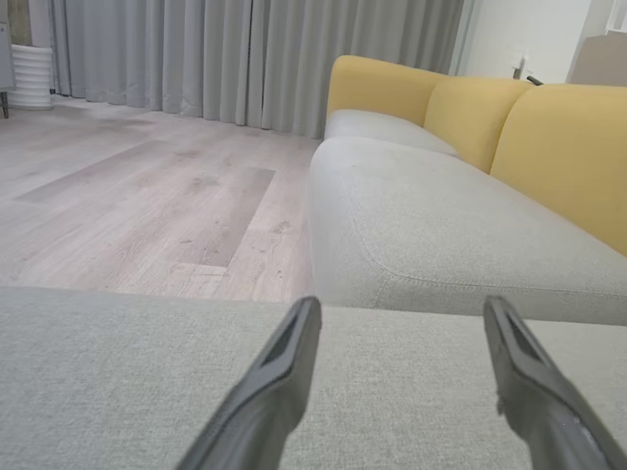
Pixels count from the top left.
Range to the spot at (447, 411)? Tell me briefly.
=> That's 0.23 metres.
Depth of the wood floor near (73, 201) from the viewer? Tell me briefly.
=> About 1.55 metres from the camera.
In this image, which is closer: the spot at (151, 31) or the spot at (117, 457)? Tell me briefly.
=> The spot at (117, 457) is nearer the lens.
